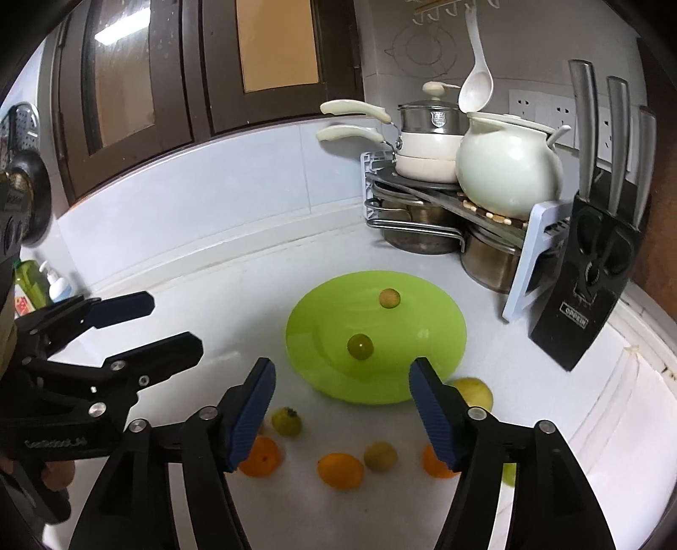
* **depth at pixel (126, 361):** 7.9 cm.
* **measured depth of pixel (321, 86):** 45.5 cm.
* **depth reading for pixel (297, 210):** 54.2 cm.
* **pixel (287, 420) depth (from camera):** 21.4 cm.
* **pixel (331, 134) observed depth:** 43.5 cm.
* **measured depth of pixel (352, 86):** 47.4 cm.
